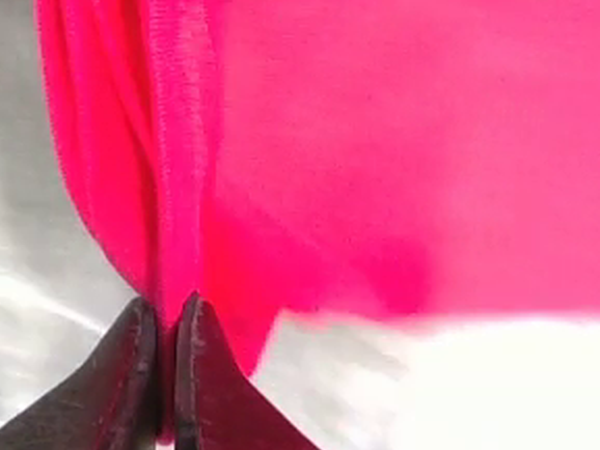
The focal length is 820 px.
Question: Which has the larger depth value, the spot at pixel (200,384) or the spot at pixel (596,164)?
1. the spot at pixel (596,164)
2. the spot at pixel (200,384)
Answer: 1

Question: Depth of the spot at pixel (50,218) from the viewer?
1. 11.4 cm
2. 17.7 cm
Answer: 2

Question: Is the spot at pixel (584,44) or is the spot at pixel (94,90) the farther one from the camera?
1. the spot at pixel (584,44)
2. the spot at pixel (94,90)
Answer: 1

Question: The spot at pixel (565,307) is how far from the camera?
1. 10.0 cm
2. 14.5 cm
3. 30.3 cm
4. 20.9 cm
Answer: 4

Question: I want to know how far the spot at pixel (563,384) is from the camera.
1. 37.3 cm
2. 12.8 cm
3. 21.9 cm
Answer: 3

Question: If you measured straight from the spot at pixel (200,384) to the spot at pixel (596,164) with a ruler, what would you get?
1. 19.8 cm
2. 5.6 cm
3. 8.5 cm
4. 13.0 cm
Answer: 4

